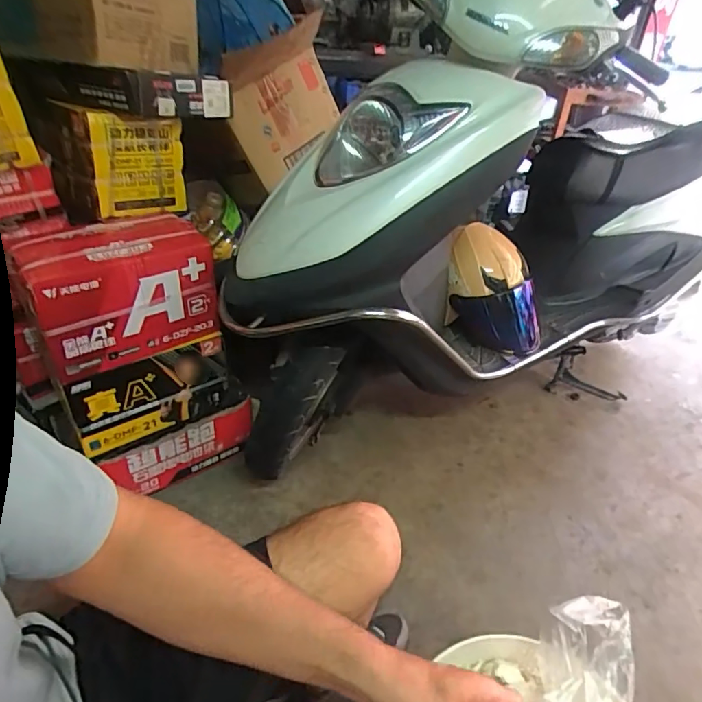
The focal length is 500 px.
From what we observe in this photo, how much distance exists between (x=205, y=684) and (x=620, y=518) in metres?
1.135

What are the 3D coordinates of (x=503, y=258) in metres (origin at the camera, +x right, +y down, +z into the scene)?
(0.384, -0.234, 1.250)

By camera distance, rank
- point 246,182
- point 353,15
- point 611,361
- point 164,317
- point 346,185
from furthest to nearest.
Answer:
point 353,15 > point 611,361 > point 246,182 > point 164,317 > point 346,185

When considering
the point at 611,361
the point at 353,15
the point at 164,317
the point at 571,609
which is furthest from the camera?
the point at 353,15

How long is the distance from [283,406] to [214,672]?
520 mm

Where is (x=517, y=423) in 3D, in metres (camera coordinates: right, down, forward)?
(0.506, 0.219, 1.516)

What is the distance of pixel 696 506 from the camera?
1.326 m

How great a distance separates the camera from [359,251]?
883 mm

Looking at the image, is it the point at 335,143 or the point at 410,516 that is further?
the point at 410,516

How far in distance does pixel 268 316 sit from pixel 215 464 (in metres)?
0.517

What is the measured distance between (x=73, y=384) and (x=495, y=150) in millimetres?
887

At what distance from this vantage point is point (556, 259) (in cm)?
137.9

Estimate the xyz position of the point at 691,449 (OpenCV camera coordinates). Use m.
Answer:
(1.037, 0.301, 1.509)

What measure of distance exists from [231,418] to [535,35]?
102.3 centimetres

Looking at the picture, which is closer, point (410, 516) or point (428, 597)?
point (428, 597)

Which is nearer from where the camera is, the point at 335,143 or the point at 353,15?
the point at 335,143

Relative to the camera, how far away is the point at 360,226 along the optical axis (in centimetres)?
87.5

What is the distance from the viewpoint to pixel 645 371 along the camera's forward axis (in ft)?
6.064

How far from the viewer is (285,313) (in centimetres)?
94.3

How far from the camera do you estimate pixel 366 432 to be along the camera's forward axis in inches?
57.02

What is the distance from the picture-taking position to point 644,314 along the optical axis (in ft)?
4.366

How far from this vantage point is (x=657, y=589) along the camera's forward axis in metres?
1.105

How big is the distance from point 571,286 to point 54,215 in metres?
1.278
